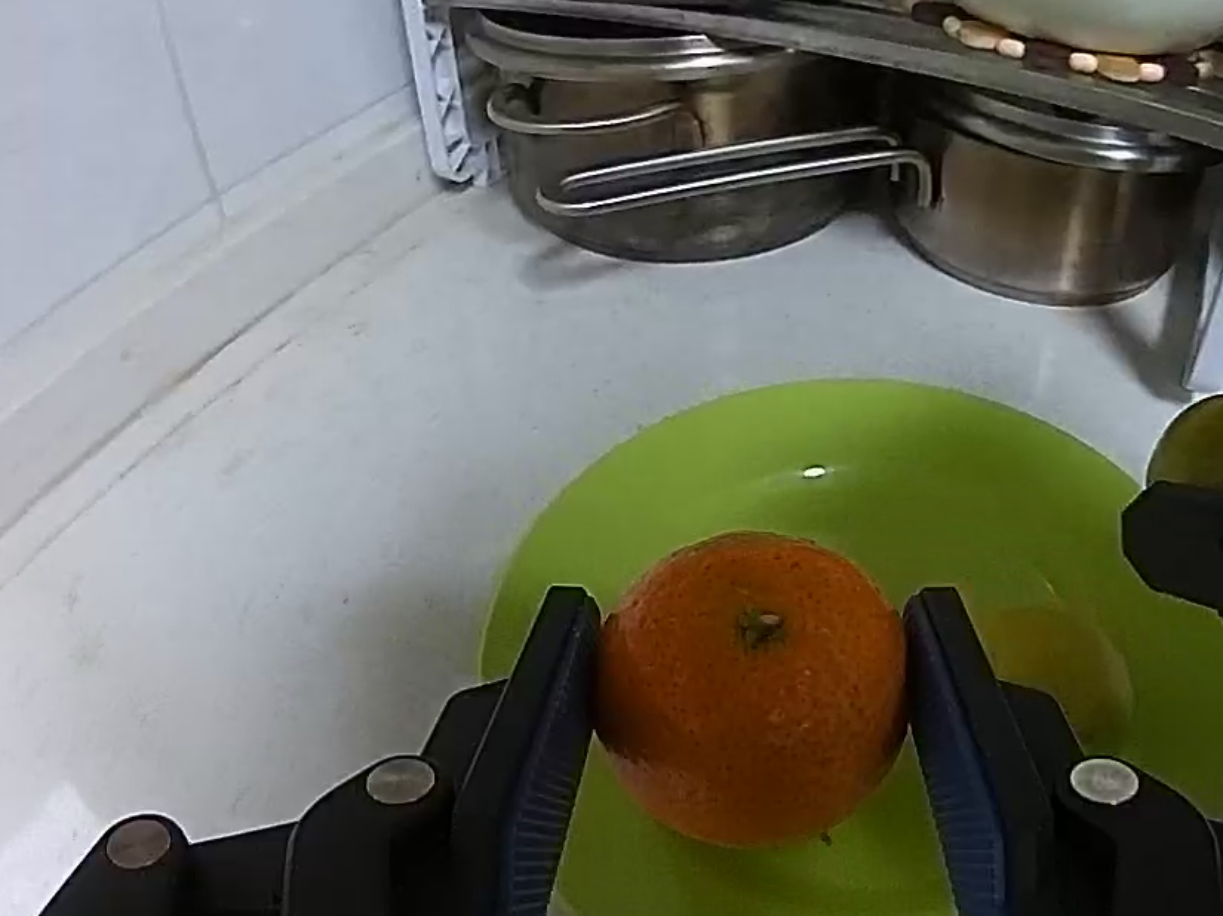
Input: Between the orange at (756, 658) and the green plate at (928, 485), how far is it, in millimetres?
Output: It's about 219 millimetres.
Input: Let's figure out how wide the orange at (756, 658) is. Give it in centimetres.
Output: 3.7 centimetres or so.
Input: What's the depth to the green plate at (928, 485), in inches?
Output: The depth is 12.2 inches.
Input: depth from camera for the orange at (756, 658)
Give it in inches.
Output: Maybe 3.9 inches.
